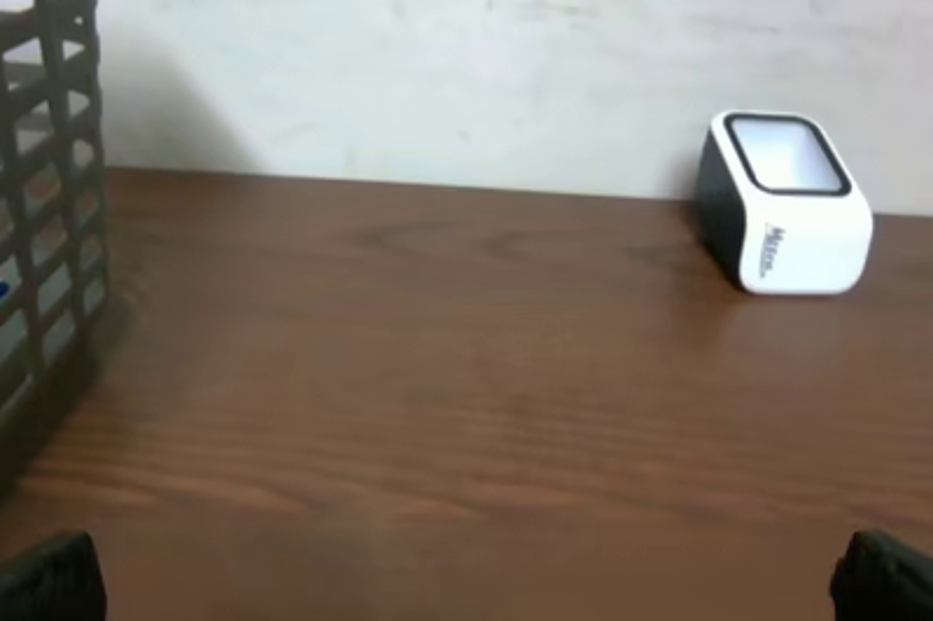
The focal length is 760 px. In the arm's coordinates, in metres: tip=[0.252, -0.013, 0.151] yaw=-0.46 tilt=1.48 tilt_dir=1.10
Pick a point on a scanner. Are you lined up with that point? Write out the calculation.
Scanner: pixel (787, 201)
Spot straight below the gripper: below the picture
Error right in the picture ≈ 0.213 m
Error up in the picture ≈ 0.378 m
Picture right, in the arm's axes = (cos(yaw), sin(yaw)) = (cos(-0.46), sin(-0.46)) = (0.896, -0.444)
Picture up, in the arm's axes = (-sin(yaw), cos(yaw)) = (0.444, 0.896)
Move = error right × picture right + error up × picture up = 0.213 × (0.896, -0.444) + 0.378 × (0.444, 0.896) = (0.359, 0.244) m
New position = tip + move = (0.252, -0.013) + (0.359, 0.244) = (0.611, 0.231) m
Distance to move = √(0.359² + 0.244²) = 0.434 m
Lined up (within 0.02 m)? 0.434 ≥ 0.02, so no
